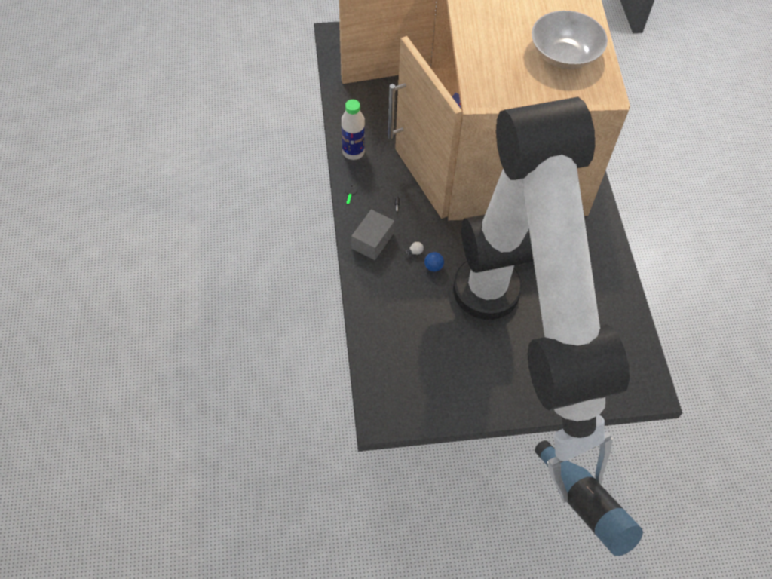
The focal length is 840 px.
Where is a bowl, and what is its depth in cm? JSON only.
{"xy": [568, 39], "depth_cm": 161.3}
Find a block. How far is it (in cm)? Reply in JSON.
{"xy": [372, 234], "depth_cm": 172.0}
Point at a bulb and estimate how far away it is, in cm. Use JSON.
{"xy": [415, 249], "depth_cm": 173.4}
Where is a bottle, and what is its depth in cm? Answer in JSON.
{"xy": [353, 131], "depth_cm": 179.8}
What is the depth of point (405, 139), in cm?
181.1
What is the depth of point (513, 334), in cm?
166.2
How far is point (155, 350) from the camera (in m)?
2.38
